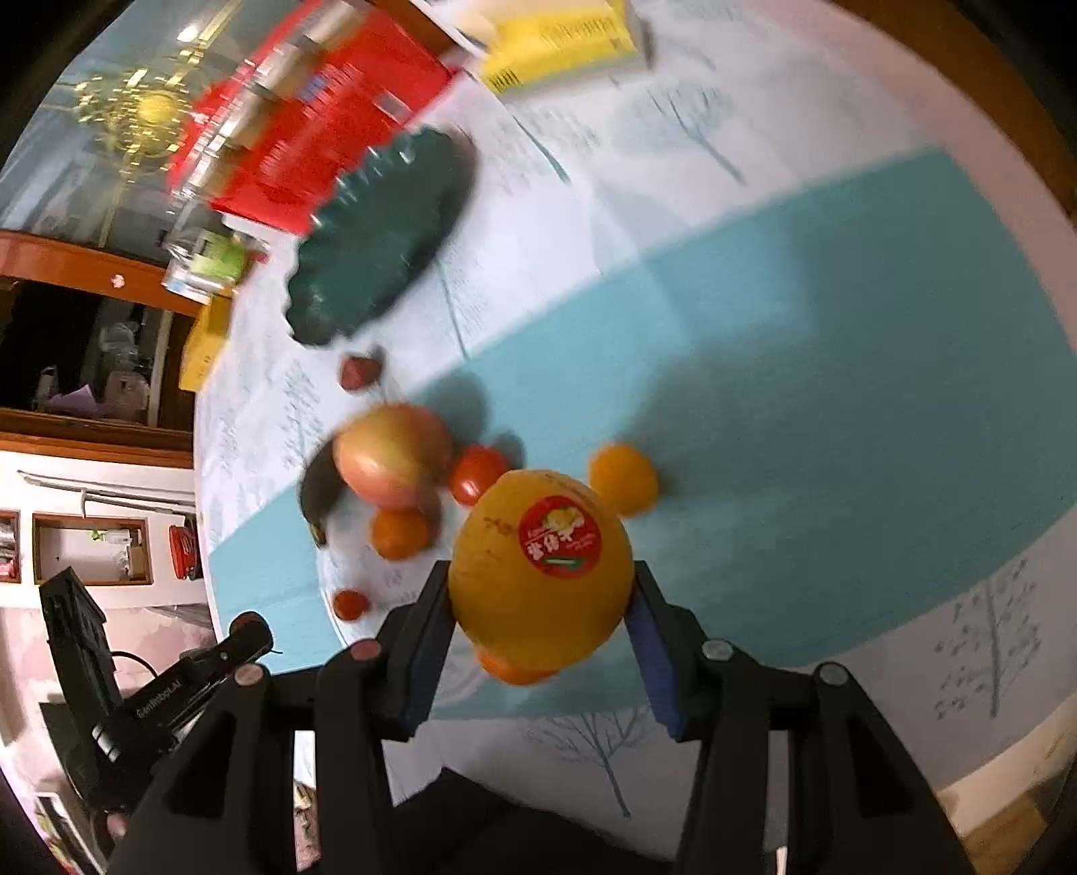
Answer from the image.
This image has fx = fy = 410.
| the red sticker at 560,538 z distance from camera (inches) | 3.6 |
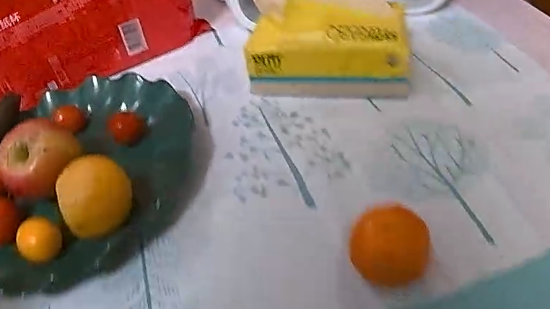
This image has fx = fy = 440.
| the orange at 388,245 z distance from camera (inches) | 8.6 |
